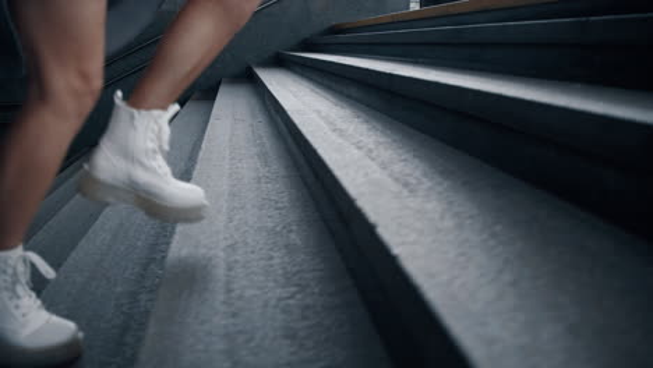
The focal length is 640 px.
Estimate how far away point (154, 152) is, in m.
1.318
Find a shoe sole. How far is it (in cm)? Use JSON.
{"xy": [137, 201], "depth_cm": 132.1}
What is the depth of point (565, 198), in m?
1.215
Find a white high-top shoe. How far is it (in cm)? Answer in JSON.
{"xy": [140, 166], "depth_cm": 129.4}
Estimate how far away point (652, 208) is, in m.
1.037
